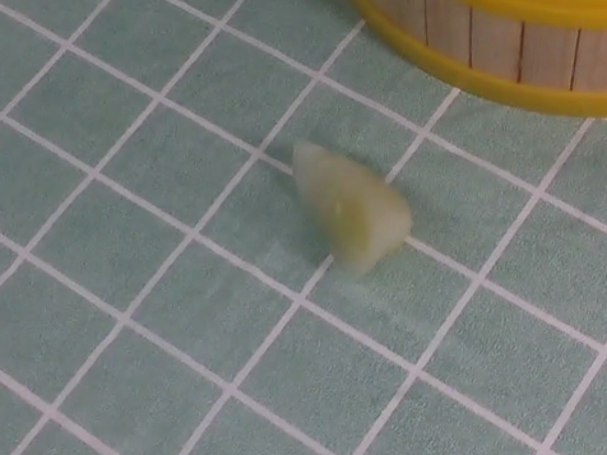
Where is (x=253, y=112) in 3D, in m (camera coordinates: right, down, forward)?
(-0.019, -0.044, 0.438)

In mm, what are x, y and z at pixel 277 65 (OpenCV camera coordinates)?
(-10, -63, 447)

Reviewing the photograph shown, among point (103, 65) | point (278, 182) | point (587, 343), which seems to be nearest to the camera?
point (587, 343)

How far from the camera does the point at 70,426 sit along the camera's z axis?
39.1 centimetres

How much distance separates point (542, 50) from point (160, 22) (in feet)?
0.519

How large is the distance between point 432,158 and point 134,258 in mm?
114

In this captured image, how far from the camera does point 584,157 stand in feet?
1.350

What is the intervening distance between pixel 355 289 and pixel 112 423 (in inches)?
3.70

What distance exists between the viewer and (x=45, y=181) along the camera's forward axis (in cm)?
43.8

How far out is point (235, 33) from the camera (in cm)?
45.7

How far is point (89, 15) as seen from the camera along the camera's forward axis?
0.471 metres

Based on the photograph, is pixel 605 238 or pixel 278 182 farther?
pixel 278 182

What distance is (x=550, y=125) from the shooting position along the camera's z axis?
1.376 ft

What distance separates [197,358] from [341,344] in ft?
0.163

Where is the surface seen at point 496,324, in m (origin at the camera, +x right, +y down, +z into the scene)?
(0.065, 0.033, 0.387)

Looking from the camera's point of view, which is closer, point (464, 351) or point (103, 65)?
point (464, 351)

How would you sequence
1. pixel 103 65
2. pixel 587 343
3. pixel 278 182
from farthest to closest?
1. pixel 103 65
2. pixel 278 182
3. pixel 587 343

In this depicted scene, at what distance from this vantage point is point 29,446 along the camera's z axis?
1.280 ft

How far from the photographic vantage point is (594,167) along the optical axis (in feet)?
1.343

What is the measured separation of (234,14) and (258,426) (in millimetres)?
171

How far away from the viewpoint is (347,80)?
0.439 m

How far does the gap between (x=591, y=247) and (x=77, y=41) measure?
0.716 feet

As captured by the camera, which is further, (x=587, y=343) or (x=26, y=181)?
(x=26, y=181)
